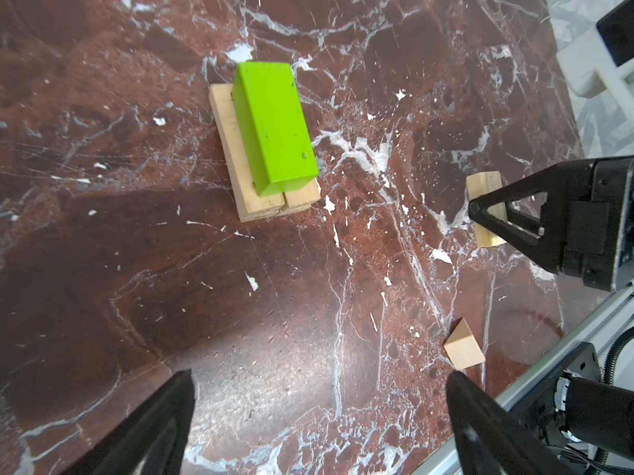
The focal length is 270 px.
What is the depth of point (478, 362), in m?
0.253
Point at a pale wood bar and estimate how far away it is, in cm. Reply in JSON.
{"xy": [482, 187], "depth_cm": 23.2}
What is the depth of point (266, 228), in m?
0.193
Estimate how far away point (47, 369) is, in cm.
13.4
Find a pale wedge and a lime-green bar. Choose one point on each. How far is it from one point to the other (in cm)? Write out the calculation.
Pale wedge: pixel (463, 349), depth ≈ 25.3 cm
Lime-green bar: pixel (272, 127), depth ≈ 13.9 cm
Gap in the image plane ≈ 22.2 cm
Depth gap = 25.3 − 13.9 = 11.4 cm
Distance = √(gap in the image plane² + depth gap²) = √(22.2² + 11.4²) = 25.0 cm
